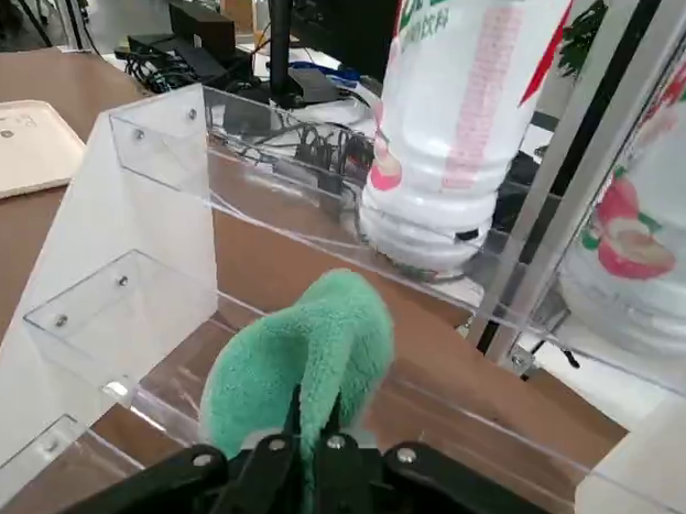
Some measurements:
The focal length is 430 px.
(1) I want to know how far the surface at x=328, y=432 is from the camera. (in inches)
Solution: About 4.6 inches
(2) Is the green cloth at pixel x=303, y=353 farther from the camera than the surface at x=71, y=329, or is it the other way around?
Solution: The surface at x=71, y=329
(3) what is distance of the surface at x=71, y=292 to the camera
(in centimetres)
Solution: About 25.2 centimetres
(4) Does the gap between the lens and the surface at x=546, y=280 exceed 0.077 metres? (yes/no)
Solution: Yes
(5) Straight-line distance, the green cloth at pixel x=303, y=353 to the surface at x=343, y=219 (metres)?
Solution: About 0.077 metres
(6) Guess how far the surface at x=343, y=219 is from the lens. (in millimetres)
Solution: About 206 millimetres
